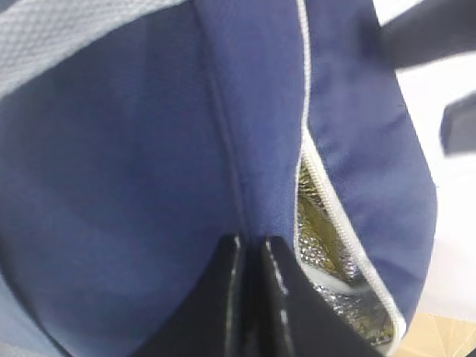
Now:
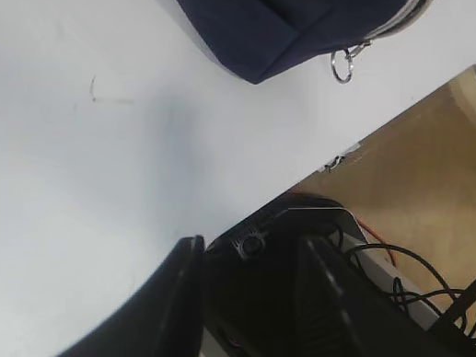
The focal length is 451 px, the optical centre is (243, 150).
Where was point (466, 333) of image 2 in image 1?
out of view
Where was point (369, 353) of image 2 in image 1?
on the gripper
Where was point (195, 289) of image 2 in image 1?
on the gripper
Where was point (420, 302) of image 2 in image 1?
out of view
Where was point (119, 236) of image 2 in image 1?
out of view
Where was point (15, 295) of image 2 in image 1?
out of view
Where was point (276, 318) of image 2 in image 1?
out of view
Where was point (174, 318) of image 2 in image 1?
on the gripper
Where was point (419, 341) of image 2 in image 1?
on the gripper
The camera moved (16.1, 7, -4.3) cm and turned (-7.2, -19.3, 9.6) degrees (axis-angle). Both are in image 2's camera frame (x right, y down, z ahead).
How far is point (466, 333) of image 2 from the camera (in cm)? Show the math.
Same point in image 1: out of view, so can't triangulate
Estimated depth ≈ 59.5 cm
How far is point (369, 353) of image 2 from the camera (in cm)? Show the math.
Same point in image 1: it moves with the camera, so can't triangulate
Estimated depth ≈ 6.8 cm
